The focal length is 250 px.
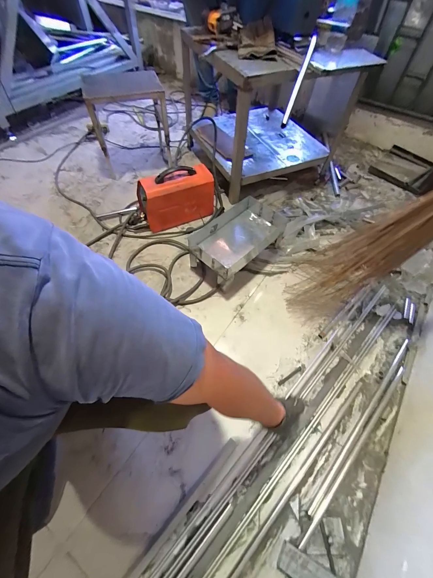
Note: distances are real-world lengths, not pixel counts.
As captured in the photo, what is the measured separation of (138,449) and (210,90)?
2.064 meters

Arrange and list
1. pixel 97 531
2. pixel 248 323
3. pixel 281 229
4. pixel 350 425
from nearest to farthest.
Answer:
pixel 97 531 → pixel 350 425 → pixel 248 323 → pixel 281 229

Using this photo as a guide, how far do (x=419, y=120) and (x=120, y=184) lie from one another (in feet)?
5.560

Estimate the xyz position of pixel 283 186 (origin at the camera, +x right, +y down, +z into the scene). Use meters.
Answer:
(0.378, -0.572, 1.424)

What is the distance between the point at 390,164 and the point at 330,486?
1.689 meters

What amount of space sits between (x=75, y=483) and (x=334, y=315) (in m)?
0.973

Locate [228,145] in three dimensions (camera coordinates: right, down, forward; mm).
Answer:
(67, -825, 1467)

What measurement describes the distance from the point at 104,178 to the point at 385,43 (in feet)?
5.217

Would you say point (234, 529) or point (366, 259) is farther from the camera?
point (366, 259)

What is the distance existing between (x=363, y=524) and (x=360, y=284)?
2.427 ft

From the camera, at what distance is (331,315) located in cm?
97.8

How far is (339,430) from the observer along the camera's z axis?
77.1cm

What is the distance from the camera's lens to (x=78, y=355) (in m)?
0.202

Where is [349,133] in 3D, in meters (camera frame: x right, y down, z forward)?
(0.833, -0.970, 1.591)

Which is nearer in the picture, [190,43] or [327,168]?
[190,43]

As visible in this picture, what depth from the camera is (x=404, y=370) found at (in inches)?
34.42

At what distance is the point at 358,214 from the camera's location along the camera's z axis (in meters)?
1.285

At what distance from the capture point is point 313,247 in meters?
1.160

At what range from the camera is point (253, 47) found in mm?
940

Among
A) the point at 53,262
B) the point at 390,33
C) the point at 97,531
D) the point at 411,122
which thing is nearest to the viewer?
the point at 53,262

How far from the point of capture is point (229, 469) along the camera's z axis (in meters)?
0.705

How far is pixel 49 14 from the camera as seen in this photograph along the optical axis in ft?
5.863

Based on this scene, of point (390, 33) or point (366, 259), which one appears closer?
point (366, 259)
